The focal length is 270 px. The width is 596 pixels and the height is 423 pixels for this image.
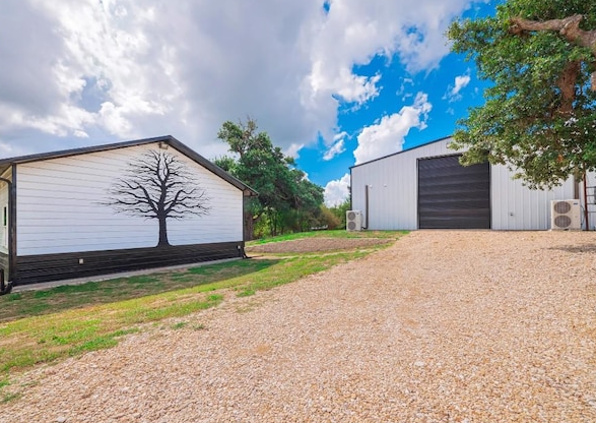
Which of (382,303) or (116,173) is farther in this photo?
(116,173)

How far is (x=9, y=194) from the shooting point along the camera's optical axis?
21.0 feet

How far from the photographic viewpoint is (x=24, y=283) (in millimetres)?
6462

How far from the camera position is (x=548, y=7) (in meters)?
6.33

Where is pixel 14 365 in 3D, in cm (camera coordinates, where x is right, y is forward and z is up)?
(-281, 261, -153)

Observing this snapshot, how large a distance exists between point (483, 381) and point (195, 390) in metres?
2.24

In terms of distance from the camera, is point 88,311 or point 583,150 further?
point 583,150

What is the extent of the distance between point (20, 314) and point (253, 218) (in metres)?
17.2

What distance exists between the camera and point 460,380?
2.02 m

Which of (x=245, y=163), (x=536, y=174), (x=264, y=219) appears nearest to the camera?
(x=536, y=174)

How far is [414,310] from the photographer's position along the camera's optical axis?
3629 mm

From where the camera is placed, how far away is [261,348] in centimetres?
279

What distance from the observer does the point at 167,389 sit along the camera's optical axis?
213cm

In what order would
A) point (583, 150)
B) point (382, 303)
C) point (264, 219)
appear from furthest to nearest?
point (264, 219) > point (583, 150) > point (382, 303)

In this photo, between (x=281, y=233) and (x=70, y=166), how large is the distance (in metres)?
18.0

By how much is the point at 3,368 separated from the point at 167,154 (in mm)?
7825

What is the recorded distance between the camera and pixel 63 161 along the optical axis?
23.4ft

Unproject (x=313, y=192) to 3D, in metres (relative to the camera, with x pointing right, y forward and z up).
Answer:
(1.33, 22.87, 1.56)

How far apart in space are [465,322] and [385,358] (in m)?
1.35

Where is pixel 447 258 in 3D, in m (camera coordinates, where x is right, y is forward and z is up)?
(3.77, 6.68, -1.21)

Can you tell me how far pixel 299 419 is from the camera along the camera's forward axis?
1720 mm

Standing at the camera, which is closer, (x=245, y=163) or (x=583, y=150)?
(x=583, y=150)

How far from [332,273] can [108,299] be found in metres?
4.79
